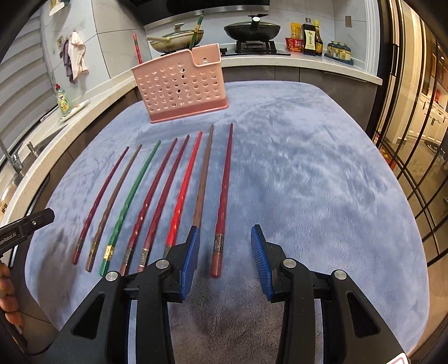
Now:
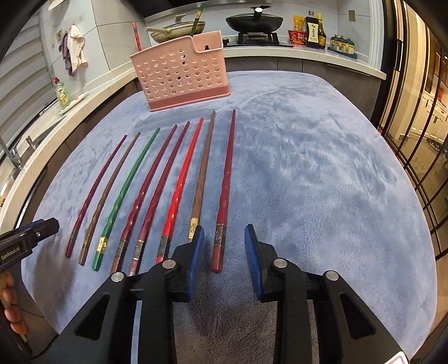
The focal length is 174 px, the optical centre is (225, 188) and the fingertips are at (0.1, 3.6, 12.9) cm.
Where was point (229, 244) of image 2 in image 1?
[227, 252]
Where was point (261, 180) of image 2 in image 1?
[256, 193]
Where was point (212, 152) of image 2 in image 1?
[211, 166]
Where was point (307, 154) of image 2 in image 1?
[300, 167]
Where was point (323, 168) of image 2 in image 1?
[315, 181]
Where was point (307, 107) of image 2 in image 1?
[302, 119]
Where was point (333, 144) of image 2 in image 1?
[325, 156]
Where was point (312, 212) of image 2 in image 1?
[302, 222]
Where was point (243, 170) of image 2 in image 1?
[240, 184]
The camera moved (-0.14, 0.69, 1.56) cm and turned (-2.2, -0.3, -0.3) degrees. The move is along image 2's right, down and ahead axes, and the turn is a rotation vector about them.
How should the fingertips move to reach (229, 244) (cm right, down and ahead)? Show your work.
In image 1: (227, 252)
Lens distortion: small
Without the rotation = (227, 252) rotated by (2.2, 0.3, 0.3) degrees = (228, 245)
Disparity in x = 228 − 229 = -1 px, too small to triangulate
Depth ≈ 13.6 cm
Right of the camera ≈ 0.4 cm
Down from the camera ≈ 4.6 cm
From the fingertips = (right, down, depth) − fingertips = (0.4, 4.6, 13.6) − (0.1, 3.6, 12.9) = (0.3, 1.0, 0.7) cm
Would closing now pinch that exact spot? maybe
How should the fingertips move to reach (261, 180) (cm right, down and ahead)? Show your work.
In image 1: (256, 193)
Lens distortion: small
Without the rotation = (256, 193) rotated by (2.2, 0.3, 0.3) degrees = (257, 186)
Disparity in y = 186 − 180 = 6 px, too small to triangulate
Depth ≈ 17.1 cm
Right of the camera = (x − centre x) × depth / focal length = (261 − 225) × 17.1 / 174 = 3.5 cm
Down from the camera = (y − centre y) × depth / focal length = (180 − 188) × 17.1 / 174 = -0.8 cm
From the fingertips = (right, down, depth) − fingertips = (3.5, -0.8, 17.1) − (0.1, 3.6, 12.9) = (3.4, -4.4, 4.2) cm
Would closing now pinch that exact spot? no
